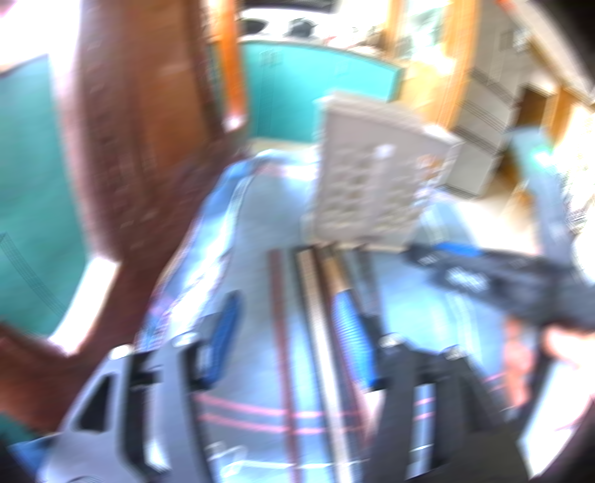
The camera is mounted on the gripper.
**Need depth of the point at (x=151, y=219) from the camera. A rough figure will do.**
It's about 132 millimetres away.

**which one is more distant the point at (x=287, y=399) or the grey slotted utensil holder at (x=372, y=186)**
That's the grey slotted utensil holder at (x=372, y=186).

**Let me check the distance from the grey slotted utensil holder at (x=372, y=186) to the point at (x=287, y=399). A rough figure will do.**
Straight line: 204 millimetres.

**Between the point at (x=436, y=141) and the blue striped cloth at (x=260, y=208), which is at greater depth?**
The blue striped cloth at (x=260, y=208) is the more distant one.

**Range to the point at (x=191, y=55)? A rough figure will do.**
Its depth is about 146 millimetres.

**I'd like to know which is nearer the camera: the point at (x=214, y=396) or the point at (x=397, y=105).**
Closer: the point at (x=214, y=396)

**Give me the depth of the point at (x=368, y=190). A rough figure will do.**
The camera is 215 millimetres from the point at (x=368, y=190).

